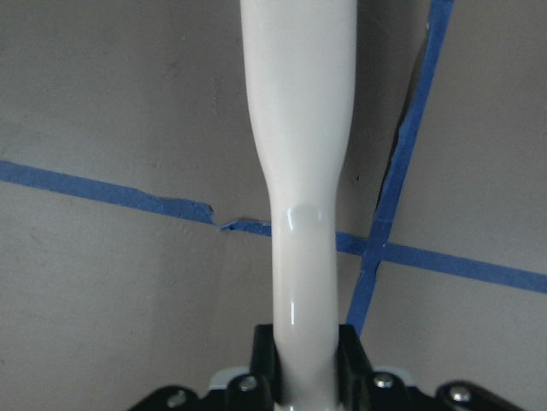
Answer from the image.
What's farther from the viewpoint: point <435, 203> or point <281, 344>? point <435, 203>
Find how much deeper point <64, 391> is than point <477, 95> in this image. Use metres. around 0.035 m
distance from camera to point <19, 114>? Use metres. around 0.188 m
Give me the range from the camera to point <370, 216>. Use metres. around 0.197 m
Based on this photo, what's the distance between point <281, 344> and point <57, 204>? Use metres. around 0.134 m
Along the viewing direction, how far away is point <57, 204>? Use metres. around 0.197 m
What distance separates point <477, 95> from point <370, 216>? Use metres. around 0.075 m
